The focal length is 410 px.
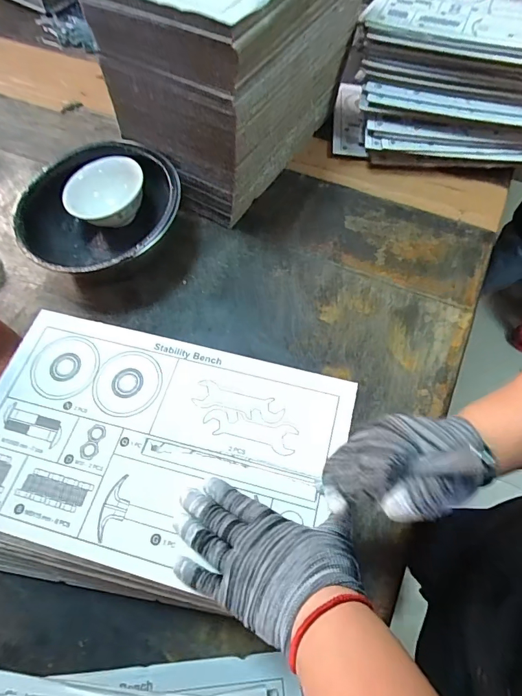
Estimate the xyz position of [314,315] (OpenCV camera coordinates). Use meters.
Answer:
(0.080, -0.048, 0.623)

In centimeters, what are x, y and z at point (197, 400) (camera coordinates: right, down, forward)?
(-6.7, 5.4, 43.2)

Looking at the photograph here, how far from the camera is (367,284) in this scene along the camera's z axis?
25.37 inches

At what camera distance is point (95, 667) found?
0.425m

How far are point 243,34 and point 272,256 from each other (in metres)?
0.298

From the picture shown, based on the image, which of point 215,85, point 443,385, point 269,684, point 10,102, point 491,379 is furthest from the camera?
point 491,379

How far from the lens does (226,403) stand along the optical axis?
430 millimetres

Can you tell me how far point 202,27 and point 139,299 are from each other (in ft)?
1.233

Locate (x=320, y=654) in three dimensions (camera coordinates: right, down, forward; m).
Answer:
(0.037, 0.191, 0.258)

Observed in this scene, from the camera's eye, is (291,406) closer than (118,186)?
Yes

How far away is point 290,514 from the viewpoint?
379 millimetres

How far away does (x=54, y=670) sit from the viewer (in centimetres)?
42.2

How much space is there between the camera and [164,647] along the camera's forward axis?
43.9 centimetres

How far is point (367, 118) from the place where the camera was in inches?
28.83

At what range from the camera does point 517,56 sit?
64.6cm

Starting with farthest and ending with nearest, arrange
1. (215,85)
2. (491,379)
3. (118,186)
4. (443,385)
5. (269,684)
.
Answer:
(491,379) → (118,186) → (443,385) → (215,85) → (269,684)

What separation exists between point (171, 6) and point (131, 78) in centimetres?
13.0

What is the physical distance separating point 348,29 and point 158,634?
90.8cm

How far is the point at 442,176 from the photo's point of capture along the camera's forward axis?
0.752m

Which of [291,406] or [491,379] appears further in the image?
[491,379]

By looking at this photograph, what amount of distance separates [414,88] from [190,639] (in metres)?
0.866

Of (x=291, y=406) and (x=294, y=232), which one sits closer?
(x=291, y=406)

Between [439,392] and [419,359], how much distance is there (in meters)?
0.053
